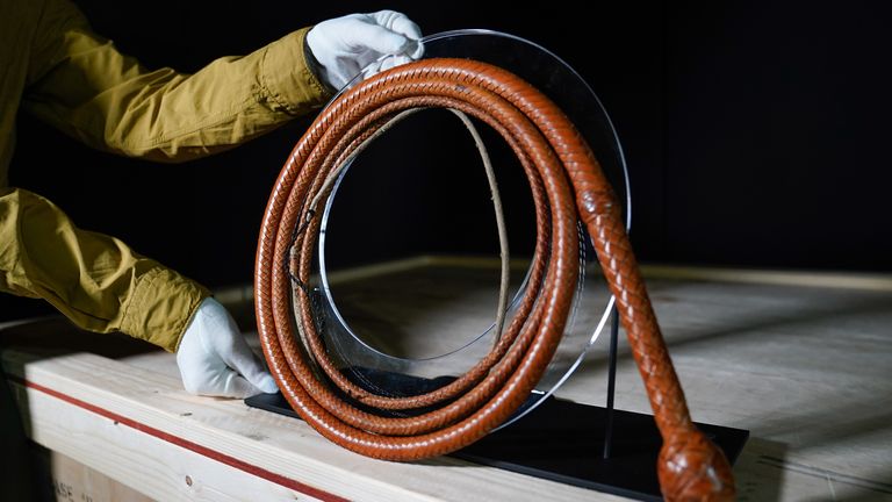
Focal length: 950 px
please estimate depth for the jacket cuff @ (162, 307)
115.7 cm.
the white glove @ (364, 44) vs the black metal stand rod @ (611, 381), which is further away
The white glove.
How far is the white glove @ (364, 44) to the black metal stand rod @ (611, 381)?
48.0 cm.
